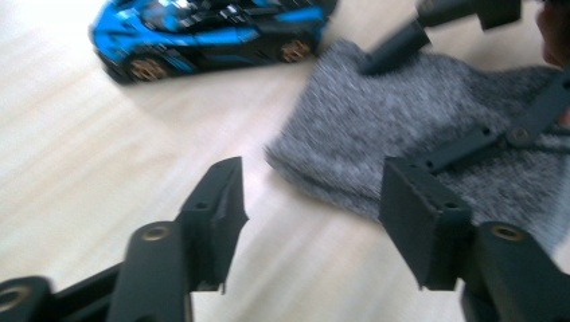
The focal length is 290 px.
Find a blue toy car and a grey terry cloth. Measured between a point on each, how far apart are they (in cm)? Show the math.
Blue toy car: pixel (160, 38), depth ≈ 16.5 cm
Grey terry cloth: pixel (364, 118), depth ≈ 14.7 cm
Gap across the image ≈ 12.1 cm
Depth gap = 16.5 - 14.7 = 1.8 cm
Distance = sqrt(gap across the image^2 + depth gap^2) = sqrt(12.1^2 + 1.8^2) = 12.2 cm
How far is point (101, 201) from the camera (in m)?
0.15
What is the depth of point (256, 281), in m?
0.14
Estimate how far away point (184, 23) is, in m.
0.17
